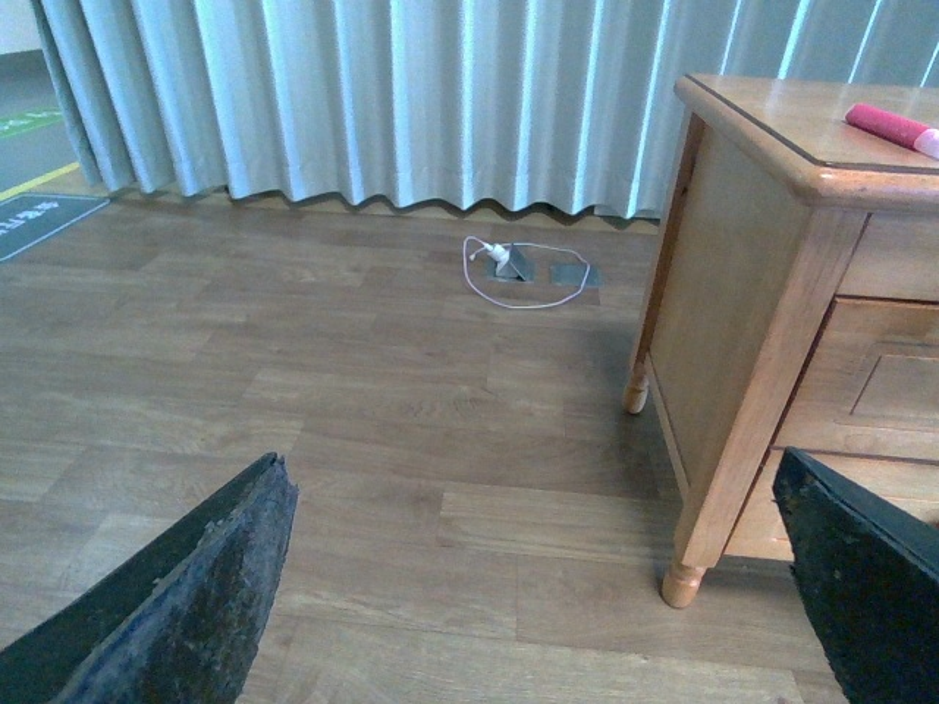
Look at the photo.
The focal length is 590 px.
[request] How far is the drawer at column 895, row 263 laterally from where the fingertips are? Report lengths in centimeters.
[reply] Right: 29.2 cm
[request] Would the gripper still be short of the drawer at column 895, row 263 after advancing 40 cm in the direction it points? Answer yes or no.
[reply] No
